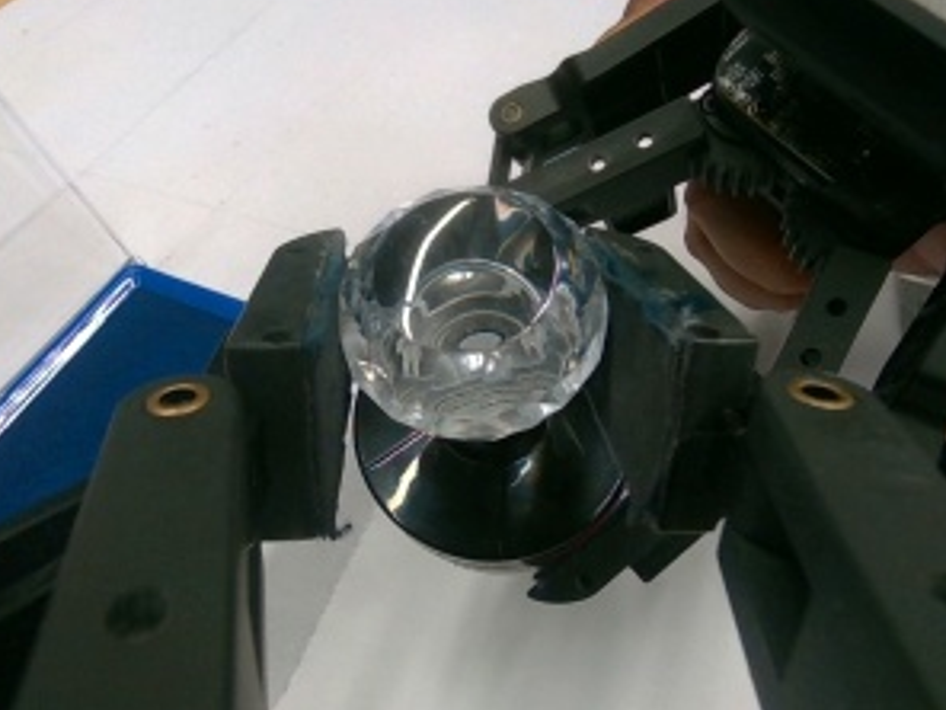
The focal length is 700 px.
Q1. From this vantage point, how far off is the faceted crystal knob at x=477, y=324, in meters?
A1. Estimated at 0.093 meters.

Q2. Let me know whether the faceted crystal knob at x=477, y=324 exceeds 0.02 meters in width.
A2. yes

